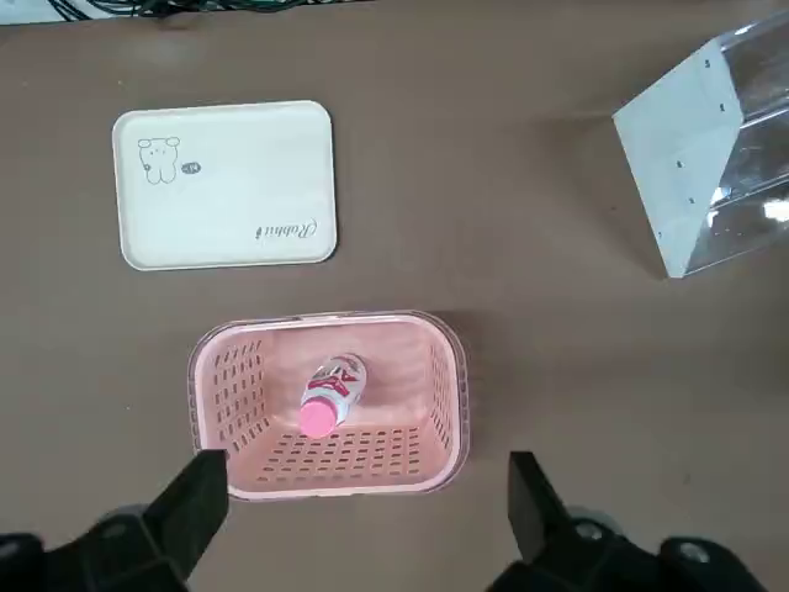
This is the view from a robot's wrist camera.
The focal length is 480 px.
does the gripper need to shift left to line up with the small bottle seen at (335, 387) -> Yes
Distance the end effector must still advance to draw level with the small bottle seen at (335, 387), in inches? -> About 14.0 in
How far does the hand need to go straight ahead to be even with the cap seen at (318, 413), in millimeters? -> About 310 mm
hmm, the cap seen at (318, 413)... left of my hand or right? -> Left
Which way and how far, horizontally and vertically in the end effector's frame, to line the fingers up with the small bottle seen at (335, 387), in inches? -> Left 2.5 in, down 3.4 in
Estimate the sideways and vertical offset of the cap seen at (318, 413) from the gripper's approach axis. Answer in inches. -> Left 2.9 in, down 3.9 in
